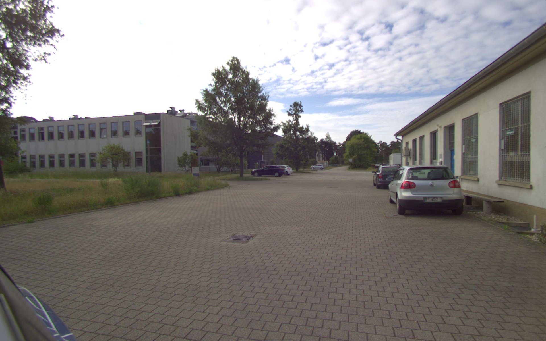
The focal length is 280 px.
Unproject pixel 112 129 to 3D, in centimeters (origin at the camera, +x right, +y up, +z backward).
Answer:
(-2108, 528, -3828)

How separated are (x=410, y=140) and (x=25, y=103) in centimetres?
2678

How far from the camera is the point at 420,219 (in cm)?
762

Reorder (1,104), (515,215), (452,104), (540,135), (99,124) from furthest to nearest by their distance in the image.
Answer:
1. (99,124)
2. (1,104)
3. (452,104)
4. (515,215)
5. (540,135)

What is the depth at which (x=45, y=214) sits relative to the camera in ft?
26.4

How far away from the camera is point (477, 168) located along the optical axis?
1027cm

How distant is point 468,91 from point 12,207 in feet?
50.0

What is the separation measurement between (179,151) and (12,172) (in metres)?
22.7

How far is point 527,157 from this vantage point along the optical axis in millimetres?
7278

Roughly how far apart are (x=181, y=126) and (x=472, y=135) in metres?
35.2

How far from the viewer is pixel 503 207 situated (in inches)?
330

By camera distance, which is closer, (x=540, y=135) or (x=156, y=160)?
(x=540, y=135)

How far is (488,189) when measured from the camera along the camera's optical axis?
9279 millimetres

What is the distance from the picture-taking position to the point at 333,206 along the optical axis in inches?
415

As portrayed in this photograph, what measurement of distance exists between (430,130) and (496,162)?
8042mm

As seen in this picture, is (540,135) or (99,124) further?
(99,124)

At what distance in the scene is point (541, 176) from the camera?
663 centimetres

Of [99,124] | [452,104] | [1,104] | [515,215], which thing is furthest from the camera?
[99,124]

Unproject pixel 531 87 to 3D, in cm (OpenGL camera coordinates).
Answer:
(644, 194, -694)

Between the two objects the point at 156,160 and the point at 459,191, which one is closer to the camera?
the point at 459,191

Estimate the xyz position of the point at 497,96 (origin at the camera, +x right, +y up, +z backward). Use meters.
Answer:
(6.94, 2.16, -8.60)

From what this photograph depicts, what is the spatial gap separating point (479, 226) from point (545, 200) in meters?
1.69

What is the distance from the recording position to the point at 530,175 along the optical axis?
23.4 ft
